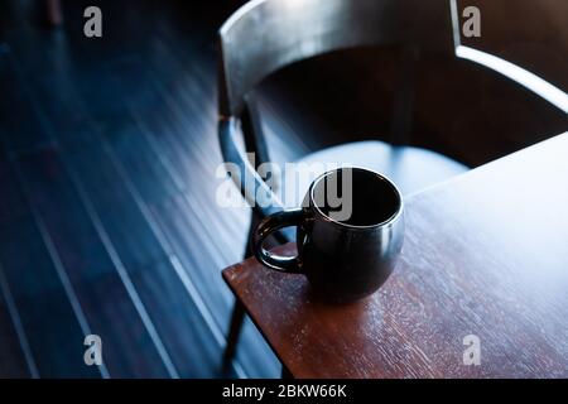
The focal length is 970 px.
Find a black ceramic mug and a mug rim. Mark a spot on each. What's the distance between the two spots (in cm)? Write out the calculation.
Black ceramic mug: at (341, 234), depth ≈ 83.7 cm
Mug rim: at (355, 226), depth ≈ 83.1 cm
Offset across the image ≈ 1.3 cm
Depth offset = 83.7 - 83.1 = 0.6 cm
Distance = √(offset across the image² + depth offset²) = √(1.3² + 0.6²) = 1.4 cm
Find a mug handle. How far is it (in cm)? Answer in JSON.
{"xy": [270, 229], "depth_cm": 87.5}
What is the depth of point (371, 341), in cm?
87.1
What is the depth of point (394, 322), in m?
0.887
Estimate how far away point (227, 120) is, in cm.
122.3
